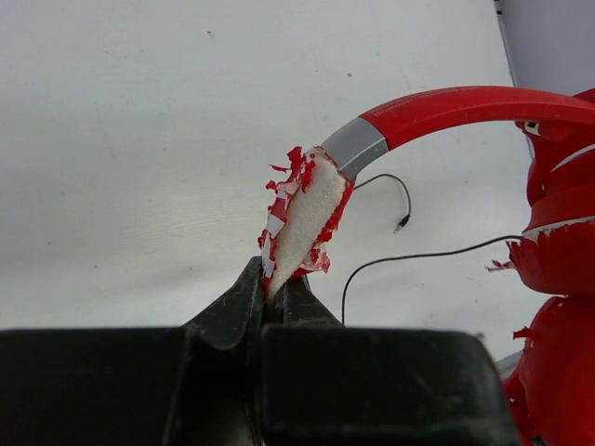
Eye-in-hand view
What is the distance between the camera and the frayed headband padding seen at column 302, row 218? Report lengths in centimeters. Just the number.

10.2

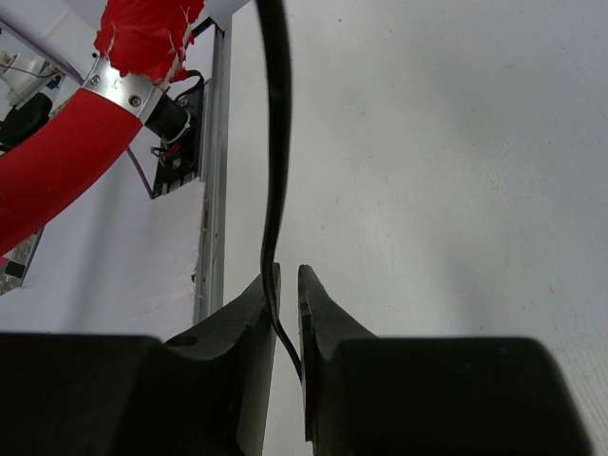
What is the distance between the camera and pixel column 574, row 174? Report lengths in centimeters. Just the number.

27.3

